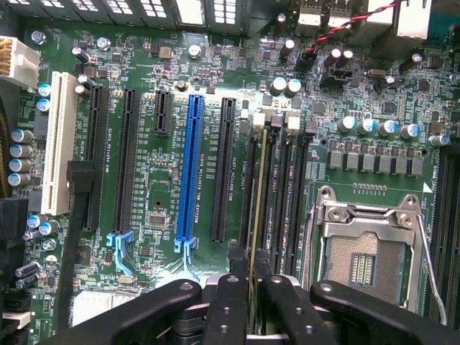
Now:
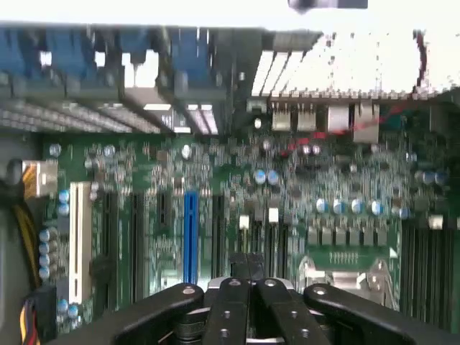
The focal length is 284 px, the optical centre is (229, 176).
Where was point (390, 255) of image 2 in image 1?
[424, 190]
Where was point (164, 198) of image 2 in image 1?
[165, 97]
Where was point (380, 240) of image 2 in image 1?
[415, 169]
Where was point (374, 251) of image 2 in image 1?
[406, 184]
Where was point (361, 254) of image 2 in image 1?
[389, 186]
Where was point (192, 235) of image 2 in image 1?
[194, 145]
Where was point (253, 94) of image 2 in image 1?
out of view
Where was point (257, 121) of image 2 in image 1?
[281, 17]
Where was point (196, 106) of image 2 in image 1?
out of view
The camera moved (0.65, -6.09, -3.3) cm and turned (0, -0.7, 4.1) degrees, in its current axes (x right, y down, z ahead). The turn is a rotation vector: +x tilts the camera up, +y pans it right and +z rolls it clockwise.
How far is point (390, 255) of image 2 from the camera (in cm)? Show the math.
Same point in image 1: (424, 190)
Lens distortion: small
Without the rotation = (424, 190) rotated by (0, 0.7, -4.1) degrees = (430, 176)
Parallax in y = 176 - 255 = -79 px
Pixels from centre = 176 - 176 = 0 px
Depth = (focal length * move down - pixels from centre * move ahead) / parallax = (284 * (-6.09) - 0 * (-3.3)) / (-79) = (-1729.56 - 0) / (-79) = -1729.56 / (-79) = 21.9 cm
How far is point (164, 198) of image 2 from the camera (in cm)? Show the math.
Same point in image 1: (165, 97)
Lens distortion: small
Without the rotation = (165, 97) rotated by (0, 0.7, -4.1) degrees = (163, 102)
Parallax in y = 102 - 198 = -96 px
Pixels from centre = 102 - 176 = -74 px
Depth = (focal length * move down - pixels from centre * move ahead) / parallax = (284 * (-6.09) - (-74) * (-3.3)) / (-96) = (-1729.56 - 244.2) / (-96) = -1973.76 / (-96) = 20.6 cm
